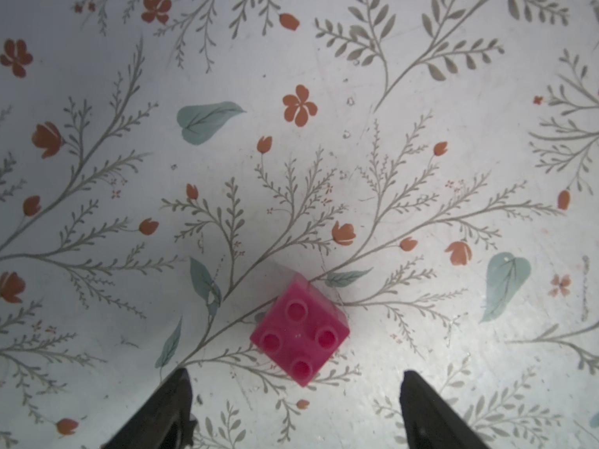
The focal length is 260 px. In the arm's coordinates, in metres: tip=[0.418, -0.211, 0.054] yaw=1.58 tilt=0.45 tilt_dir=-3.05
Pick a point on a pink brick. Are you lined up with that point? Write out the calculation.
Pink brick: at (300, 338)
Where the gripper would land: (305, 364)
Offset right in the picture ≈ -0.003 m
Offset up in the picture ≈ 0.011 m
Picture right, in the arm's axes = (cos(yaw), sin(yaw)) = (cos(1.58), sin(1.58)) = (-0.009, 1.000)
Picture up, in the arm's axes = (-sin(yaw), cos(yaw)) = (-1.000, -0.009)
Move = offset right × picture right + offset up × picture up = -0.003 × (-0.009, 1.000) + 0.011 × (-1.000, -0.009) = (-0.011, -0.003) m
Goal = tip + move = (0.418, -0.211) + (-0.011, -0.003) = (0.407, -0.214) m
Length of the move = √((-0.011)² + (-0.003)²) = 0.011 m
Lined up (within 0.02 m)? 0.011 < 0.02, so yes
